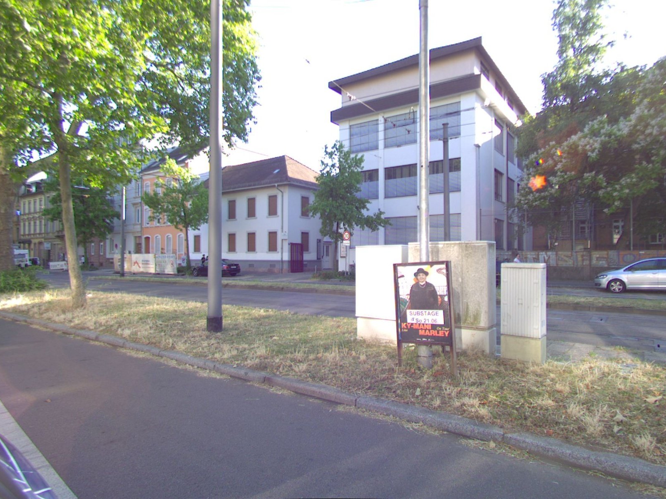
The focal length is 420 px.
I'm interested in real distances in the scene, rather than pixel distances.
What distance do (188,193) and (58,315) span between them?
29.6 metres

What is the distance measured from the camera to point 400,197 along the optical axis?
30.6 metres

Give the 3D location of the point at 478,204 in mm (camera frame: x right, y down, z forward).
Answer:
(9682, -2919, 27562)

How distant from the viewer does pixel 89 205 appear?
51.0 m

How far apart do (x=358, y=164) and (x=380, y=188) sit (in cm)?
430

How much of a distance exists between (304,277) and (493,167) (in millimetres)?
16631

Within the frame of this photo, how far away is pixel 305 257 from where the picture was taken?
38948mm

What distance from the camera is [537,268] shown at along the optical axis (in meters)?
4.86

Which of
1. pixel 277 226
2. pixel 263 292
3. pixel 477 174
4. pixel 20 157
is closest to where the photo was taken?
pixel 20 157

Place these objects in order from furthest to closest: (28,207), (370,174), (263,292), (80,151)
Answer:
(28,207) → (370,174) → (263,292) → (80,151)

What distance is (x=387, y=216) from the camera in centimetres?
3108

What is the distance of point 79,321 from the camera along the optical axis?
335 inches

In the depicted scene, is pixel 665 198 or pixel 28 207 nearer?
pixel 665 198

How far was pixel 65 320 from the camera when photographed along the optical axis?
8805 millimetres

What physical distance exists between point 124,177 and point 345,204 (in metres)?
18.3

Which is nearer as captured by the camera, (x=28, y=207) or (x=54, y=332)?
(x=54, y=332)

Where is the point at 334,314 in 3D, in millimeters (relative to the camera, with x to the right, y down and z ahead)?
(42, 1738, 11442)

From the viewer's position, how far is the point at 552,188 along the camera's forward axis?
2348 centimetres

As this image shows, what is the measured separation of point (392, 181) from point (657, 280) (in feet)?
57.8

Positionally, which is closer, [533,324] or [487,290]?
[487,290]

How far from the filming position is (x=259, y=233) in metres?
39.1

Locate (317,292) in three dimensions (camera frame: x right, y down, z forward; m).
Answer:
(-0.64, 1.75, 17.54)

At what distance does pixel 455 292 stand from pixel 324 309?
8.57 metres
